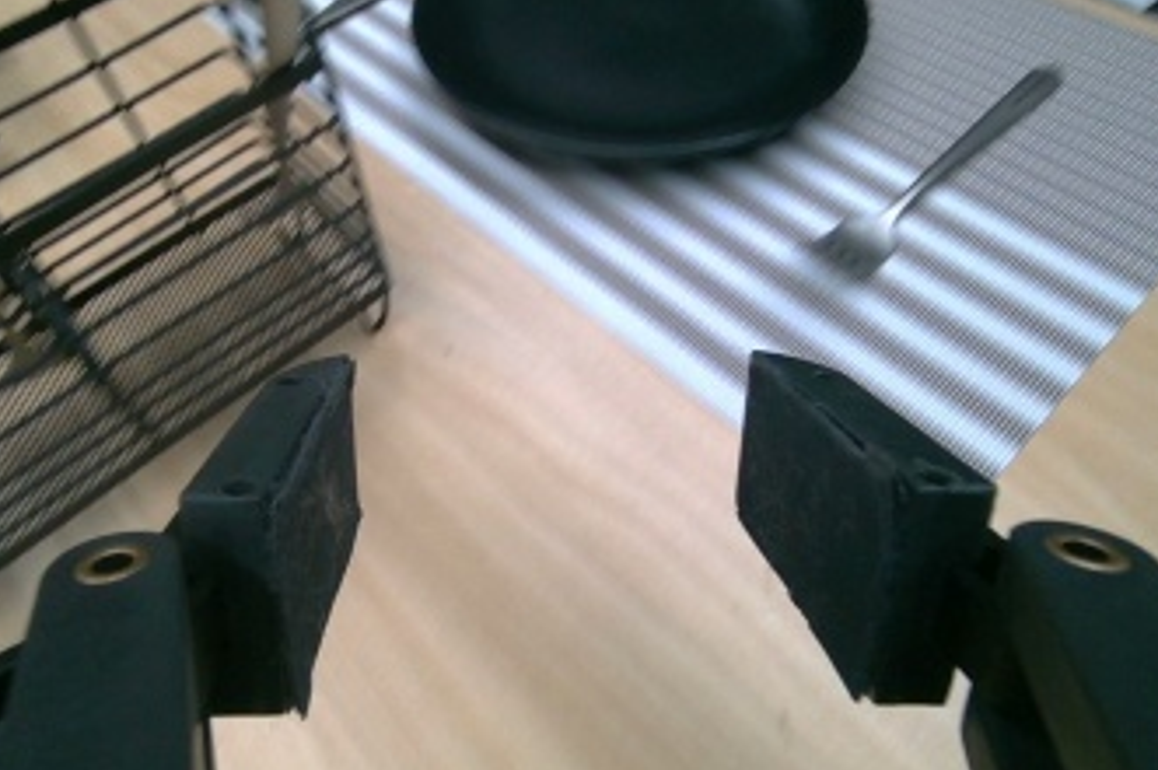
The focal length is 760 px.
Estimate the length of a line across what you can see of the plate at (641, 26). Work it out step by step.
Real size ≈ 19.9 cm
Edge pixels: (418, 49), (862, 49)
Size in pixels = 862 − 418 = 444 px
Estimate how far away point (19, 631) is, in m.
0.245
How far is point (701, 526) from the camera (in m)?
0.249
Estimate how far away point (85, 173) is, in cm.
37.1
